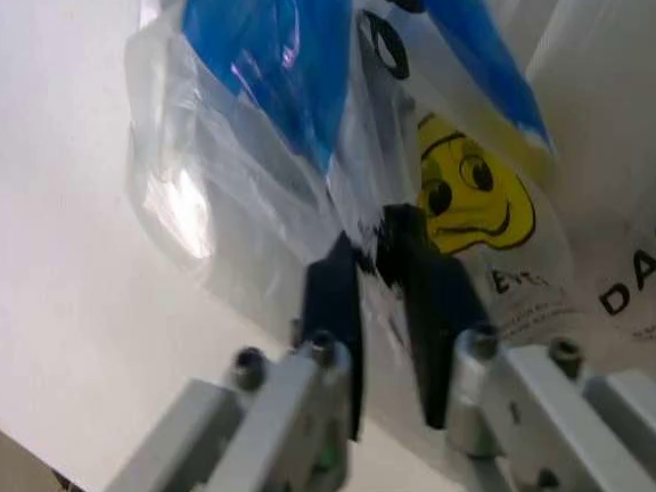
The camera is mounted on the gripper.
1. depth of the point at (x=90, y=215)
around 33.9 centimetres
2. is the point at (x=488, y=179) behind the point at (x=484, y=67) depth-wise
yes
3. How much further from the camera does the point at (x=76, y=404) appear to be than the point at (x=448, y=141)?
around 34.5 centimetres
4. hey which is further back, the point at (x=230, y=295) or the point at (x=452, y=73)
the point at (x=230, y=295)
